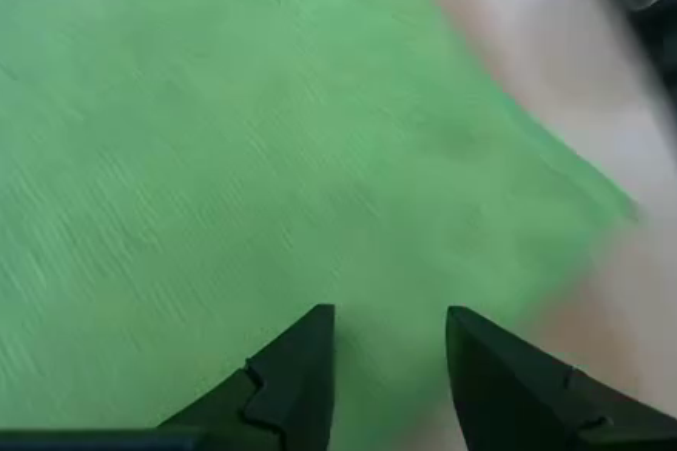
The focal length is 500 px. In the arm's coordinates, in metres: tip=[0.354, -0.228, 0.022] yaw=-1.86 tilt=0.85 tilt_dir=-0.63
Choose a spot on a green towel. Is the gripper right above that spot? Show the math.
Green towel: at (182, 147)
Spot straight below the gripper: (374, 337)
Offset right in the picture ≈ -0.050 m
Offset up in the picture ≈ 0.041 m
Picture right, in the arm's axes = (cos(yaw), sin(yaw)) = (cos(-1.86), sin(-1.86)) = (-0.285, -0.958)
Picture up, in the arm's axes = (-sin(yaw), cos(yaw)) = (0.958, -0.285)
Move = offset right * picture right + offset up * picture up = -0.050 * (-0.285, -0.958) + 0.041 * (0.958, -0.285) = (0.054, 0.036) m
New position = tip + move = (0.354, -0.228) + (0.054, 0.036) = (0.408, -0.192) m
Distance to move = sqrt(0.054^2 + 0.036^2) = 0.065 m
Lined up (within 0.02 m)? 0.065 >= 0.02, so no
